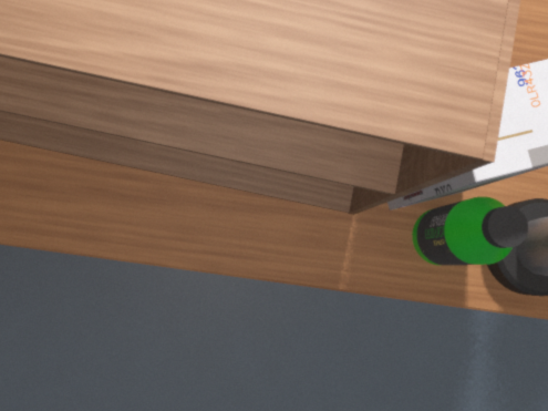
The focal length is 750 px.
### Please identify which of the bottle at (468, 232) and point (169, 173) is nearest the camera.
bottle at (468, 232)

### Report the depth value at point (430, 234). Answer in millimetres.
642

### Between point (185, 51) and point (412, 261), which is nearer the lens?
point (185, 51)

### distance camera point (467, 235)
Answer in millimetres.
573

### Hey, which is nearer the camera, point (534, 273) or point (275, 144)?
point (275, 144)

